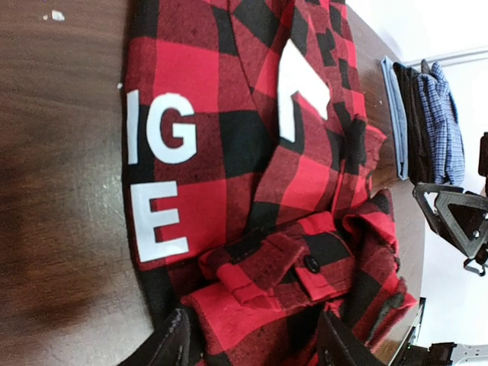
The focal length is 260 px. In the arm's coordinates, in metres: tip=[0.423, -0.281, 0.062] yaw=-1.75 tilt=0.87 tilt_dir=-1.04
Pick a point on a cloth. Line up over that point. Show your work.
Cloth: at (397, 110)
Where the gripper would land: (217, 307)
Error right in the picture ≈ 0.365 m
Error up in the picture ≈ 0.221 m
Picture right, in the arm's axes = (cos(yaw), sin(yaw)) = (cos(-1.75), sin(-1.75)) = (-0.178, -0.984)
Picture up, in the arm's axes = (-sin(yaw), cos(yaw)) = (0.984, -0.178)
Move = error right × picture right + error up × picture up = 0.365 × (-0.178, -0.984) + 0.221 × (0.984, -0.178) = (0.152, -0.398) m
Target = tip + move = (0.423, -0.281) + (0.152, -0.398) = (0.575, -0.679) m
Distance to move = √(0.152² + (-0.398)²) = 0.426 m
Lined up before moving (within 0.02 m)? 0.426 ≥ 0.02, so no
